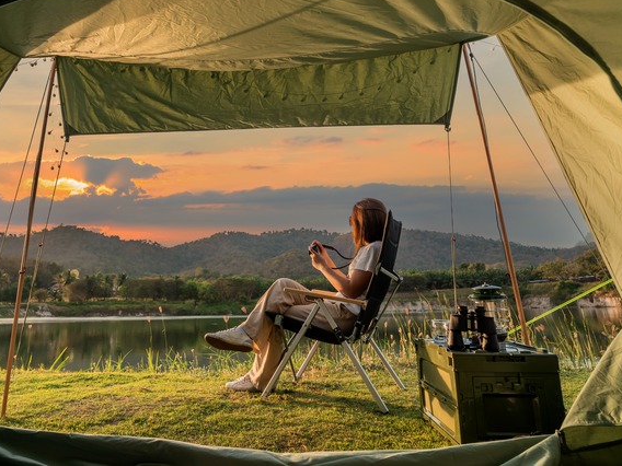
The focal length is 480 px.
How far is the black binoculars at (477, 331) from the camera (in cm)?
199.6
